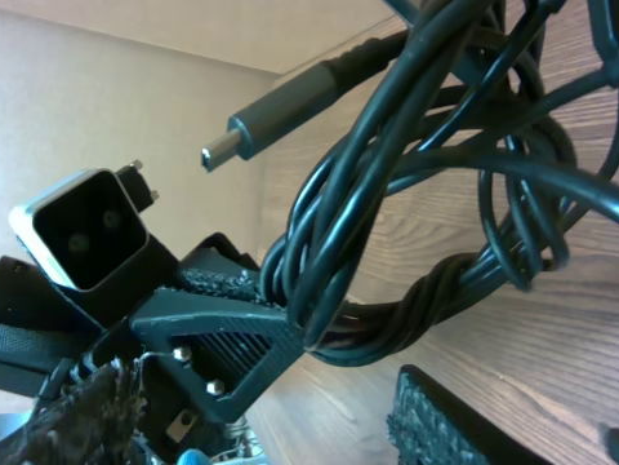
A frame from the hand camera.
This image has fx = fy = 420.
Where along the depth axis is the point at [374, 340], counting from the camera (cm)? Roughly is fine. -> About 14 cm.
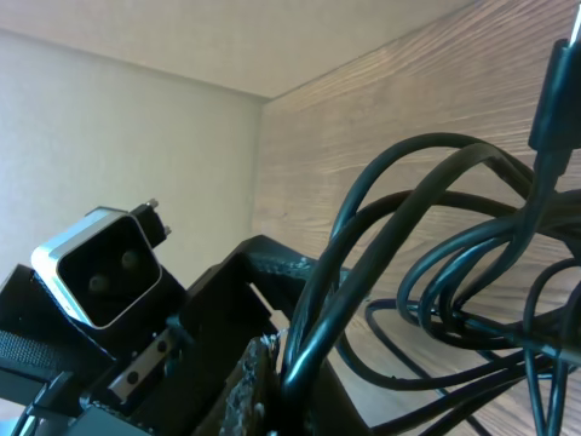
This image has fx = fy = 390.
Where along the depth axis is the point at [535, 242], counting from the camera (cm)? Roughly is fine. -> About 32 cm.
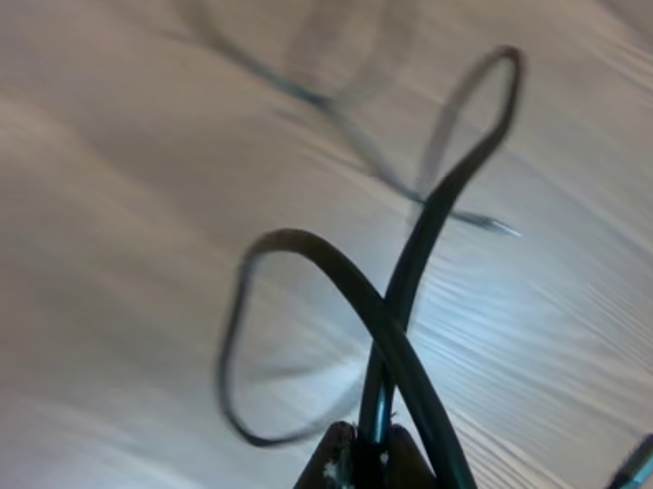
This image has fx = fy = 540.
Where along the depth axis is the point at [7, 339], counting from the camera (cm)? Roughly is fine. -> About 43 cm.
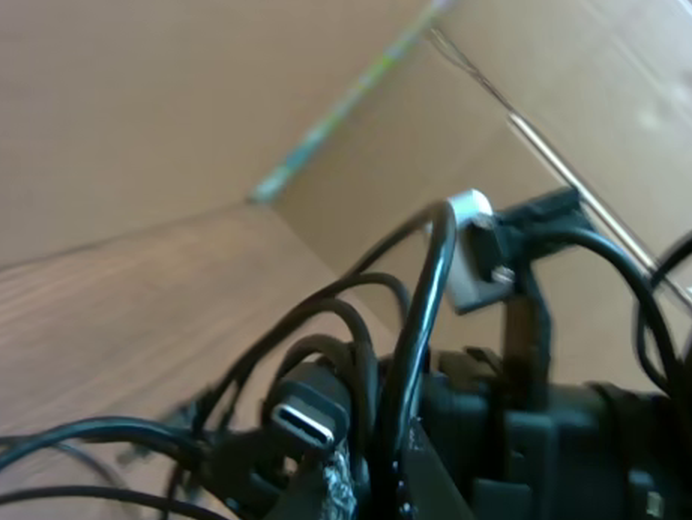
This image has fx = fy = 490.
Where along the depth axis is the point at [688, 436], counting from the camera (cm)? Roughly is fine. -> About 15 cm.
